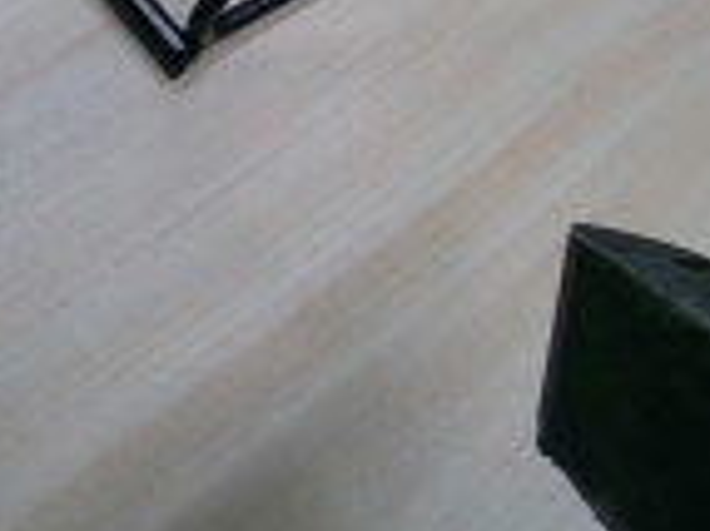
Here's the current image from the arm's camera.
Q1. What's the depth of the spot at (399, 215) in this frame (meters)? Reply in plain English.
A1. The depth at the spot at (399, 215) is 0.150 meters.

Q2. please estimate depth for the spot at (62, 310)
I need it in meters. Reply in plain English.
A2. The photo places the spot at (62, 310) at a depth of 0.128 meters.

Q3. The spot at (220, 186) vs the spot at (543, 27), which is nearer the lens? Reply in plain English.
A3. Looking at the spot at (220, 186) and the spot at (543, 27), what sits nearer the lens is the spot at (220, 186).

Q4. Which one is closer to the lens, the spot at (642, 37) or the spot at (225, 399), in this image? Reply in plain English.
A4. Comparing the spot at (642, 37) with the spot at (225, 399), the nearer to the camera is the spot at (225, 399).

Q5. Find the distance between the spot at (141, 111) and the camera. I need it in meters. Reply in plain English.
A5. In this image, the depth of the spot at (141, 111) is roughly 0.143 meters.

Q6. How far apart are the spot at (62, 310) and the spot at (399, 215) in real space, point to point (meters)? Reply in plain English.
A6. A straight line from the spot at (62, 310) to the spot at (399, 215) would be 0.048 meters long.

